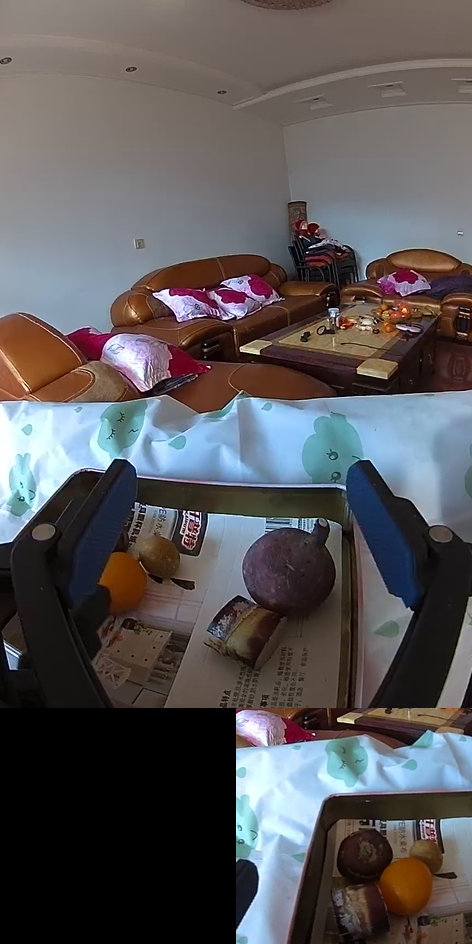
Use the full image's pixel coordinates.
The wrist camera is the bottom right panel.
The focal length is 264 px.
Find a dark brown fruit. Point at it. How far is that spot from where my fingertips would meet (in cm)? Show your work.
Where the fingertips would meet: pixel (365, 855), depth: about 13.1 cm
Dark brown fruit: pixel (364, 856), depth: about 18.6 cm
Forward = object depth - fingertip depth = 18.6 - 13.1 = 5.5 cm
Right of the fingertips: about -0.1 cm
Down from the fingertips: about 1.5 cm
Total distance = sqrt(forward^2 + right^2 + down^2) = sqrt(5.5^2 + (-0.1)^2 + 1.5^2) = 5.7 cm
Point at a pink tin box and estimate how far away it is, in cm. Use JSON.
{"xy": [309, 879], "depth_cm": 15.7}
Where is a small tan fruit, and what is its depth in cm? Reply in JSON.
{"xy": [426, 855], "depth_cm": 18.5}
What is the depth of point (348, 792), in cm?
21.8
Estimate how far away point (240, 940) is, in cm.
14.6
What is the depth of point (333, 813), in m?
0.223
